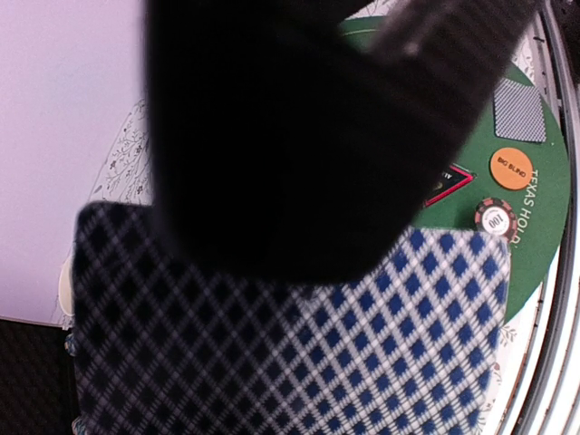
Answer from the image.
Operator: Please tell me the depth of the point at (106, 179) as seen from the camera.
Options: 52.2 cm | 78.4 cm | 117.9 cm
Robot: 52.2 cm
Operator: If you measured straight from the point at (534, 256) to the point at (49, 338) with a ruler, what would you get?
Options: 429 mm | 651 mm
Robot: 651 mm
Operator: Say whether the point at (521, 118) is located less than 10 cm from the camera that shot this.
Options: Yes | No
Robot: No
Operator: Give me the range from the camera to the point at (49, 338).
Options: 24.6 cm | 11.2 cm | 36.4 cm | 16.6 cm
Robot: 36.4 cm
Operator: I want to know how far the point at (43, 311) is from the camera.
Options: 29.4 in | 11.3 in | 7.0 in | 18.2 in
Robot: 18.2 in
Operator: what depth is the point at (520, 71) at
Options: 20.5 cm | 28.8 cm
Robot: 28.8 cm
